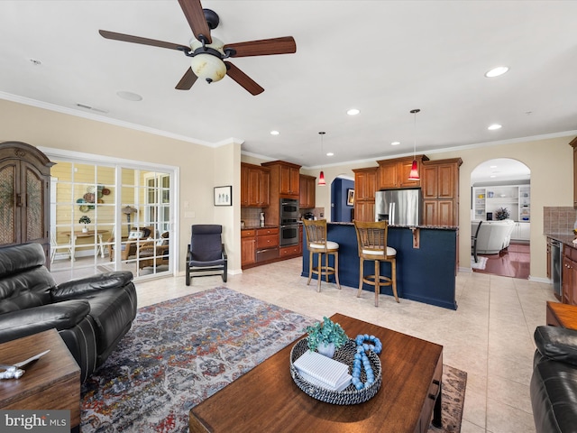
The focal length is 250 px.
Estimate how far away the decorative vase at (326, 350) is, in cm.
132.8
